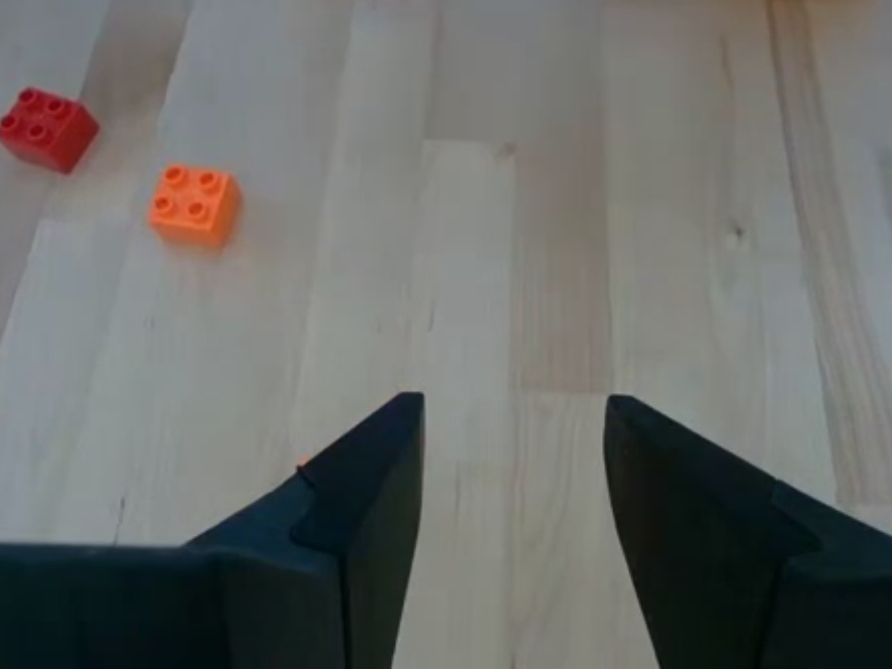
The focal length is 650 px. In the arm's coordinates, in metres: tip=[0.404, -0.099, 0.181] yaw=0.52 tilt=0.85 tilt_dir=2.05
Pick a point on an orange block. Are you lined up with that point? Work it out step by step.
Orange block: at (195, 199)
Where the gripper would land if lowered vertically: (460, 566)
Gap right in the picture ≈ -0.123 m
Gap up in the picture ≈ 0.157 m
Picture right, in the arm's axes = (cos(yaw), sin(yaw)) = (cos(0.52), sin(0.52)) = (0.868, 0.497)
Picture up, in the arm's axes = (-sin(yaw), cos(yaw)) = (-0.497, 0.868)
Move = gap right · picture right + gap up · picture up = -0.123 · (0.868, 0.497) + 0.157 · (-0.497, 0.868) = (-0.185, 0.075) m
Goal = tip + move = (0.404, -0.099) + (-0.185, 0.075) = (0.219, -0.024) m
Distance to move = √((-0.185)² + 0.075²) = 0.200 m
Lined up (within 0.02 m)? 0.200 ≥ 0.02, so no
